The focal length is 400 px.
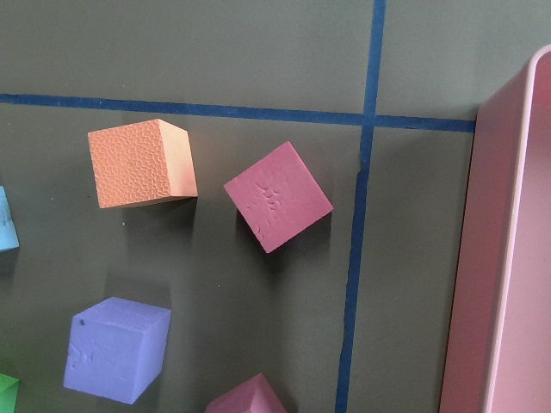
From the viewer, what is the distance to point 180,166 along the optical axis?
0.329 metres

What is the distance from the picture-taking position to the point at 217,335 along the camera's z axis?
1.193ft

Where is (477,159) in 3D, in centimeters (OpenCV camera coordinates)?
(16.1, -3.7, 31.9)

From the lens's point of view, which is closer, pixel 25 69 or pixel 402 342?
pixel 402 342

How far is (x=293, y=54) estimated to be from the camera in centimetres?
34.6

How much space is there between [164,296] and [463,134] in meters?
0.298

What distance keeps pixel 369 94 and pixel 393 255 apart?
0.140 m

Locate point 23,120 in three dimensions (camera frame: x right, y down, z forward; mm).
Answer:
(-242, -81, 379)

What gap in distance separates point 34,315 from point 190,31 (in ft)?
1.010

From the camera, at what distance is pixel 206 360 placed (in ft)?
1.200

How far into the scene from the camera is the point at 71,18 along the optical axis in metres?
0.370

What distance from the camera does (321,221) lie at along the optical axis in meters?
0.348

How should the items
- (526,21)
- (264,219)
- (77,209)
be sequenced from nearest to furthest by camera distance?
(264,219), (526,21), (77,209)

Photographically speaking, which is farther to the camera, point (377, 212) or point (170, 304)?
point (170, 304)

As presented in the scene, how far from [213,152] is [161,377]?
0.704 feet

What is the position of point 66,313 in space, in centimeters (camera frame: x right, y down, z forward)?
(-20.1, 10.4, 38.1)

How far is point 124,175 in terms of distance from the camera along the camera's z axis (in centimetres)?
30.6

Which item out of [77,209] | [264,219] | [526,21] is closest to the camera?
[264,219]

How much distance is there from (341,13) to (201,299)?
281 mm

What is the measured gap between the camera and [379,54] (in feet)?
1.107

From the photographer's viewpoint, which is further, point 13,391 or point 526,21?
point 13,391

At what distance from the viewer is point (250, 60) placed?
0.351 m

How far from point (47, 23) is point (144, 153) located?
18.7 centimetres
